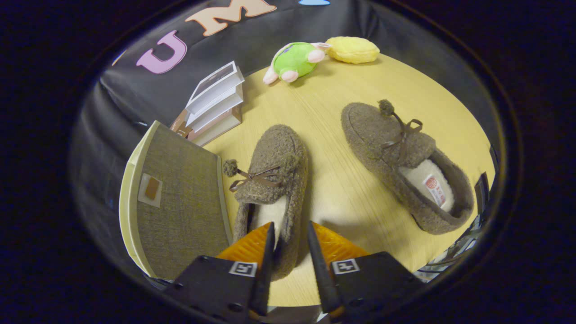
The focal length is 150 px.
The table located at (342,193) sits 19 centimeters from the camera.
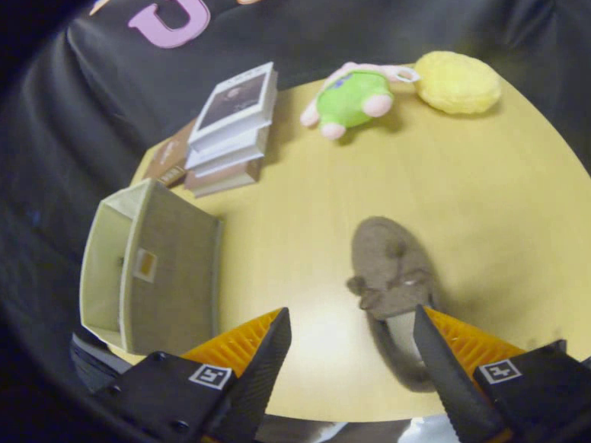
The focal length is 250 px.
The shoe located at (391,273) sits 22 centimeters from the camera.
